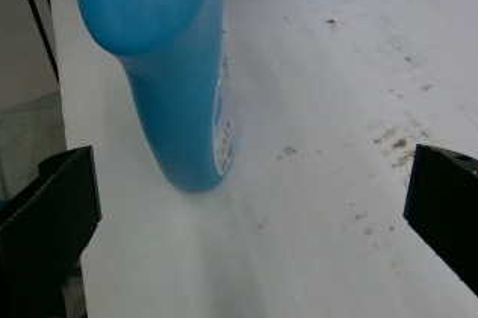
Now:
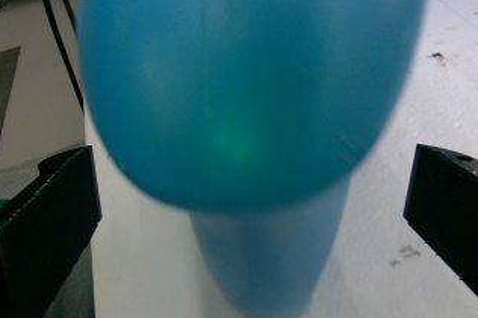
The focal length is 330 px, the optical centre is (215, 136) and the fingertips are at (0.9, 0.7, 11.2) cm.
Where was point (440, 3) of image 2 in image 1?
out of view
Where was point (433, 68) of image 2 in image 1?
[326, 31]
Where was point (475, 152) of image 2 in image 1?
[343, 88]
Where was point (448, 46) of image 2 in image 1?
[340, 15]
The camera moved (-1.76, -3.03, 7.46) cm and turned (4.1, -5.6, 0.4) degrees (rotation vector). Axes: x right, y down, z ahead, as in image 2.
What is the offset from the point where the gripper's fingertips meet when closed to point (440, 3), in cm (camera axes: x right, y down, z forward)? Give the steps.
Match in image 1: out of view, so can't triangulate
Estimated depth ≈ 26.0 cm
Right of the camera ≈ 18.0 cm
Down from the camera ≈ -10.6 cm
Offset = (right, down, depth) − fingertips = (18.0, -10.6, 26.0) − (0.9, 0.7, 11.2) = (17.1, -11.3, 14.8) cm
If I closed now, would that point be between the fingertips? no
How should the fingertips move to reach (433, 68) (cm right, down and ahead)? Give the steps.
Match in image 1: (326, 31)
Lens distortion: small
With the camera's turn undone = (326, 31) rotated by (-4.1, 5.6, -0.4) degrees = (360, 52)
Parallax in x = 360 − 433 = -73 px
Pixels from centre = 360 − 215 = 145 px
Depth = (focal length × move right − pixels from centre × move ahead) / parallax = (330 × (-1.76) − 145 × 7.46) / (-73) = (-580.8 − 1081.7) / (-73) = -1662.5 / (-73) = 22.8 cm
Right of the camera = (x − centre x) × depth / focal length = (433 − 215) × 22.8 / 330 = 15.1 cm
Down from the camera = (y − centre y) × depth / focal length = (68 − 136) × 22.8 / 330 = -4.7 cm
Offset = (right, down, depth) − fingertips = (15.1, -4.7, 22.8) − (0.9, 0.7, 11.2) = (14.2, -5.4, 11.6) cm
If I closed now, would that point be between the fingertips? no
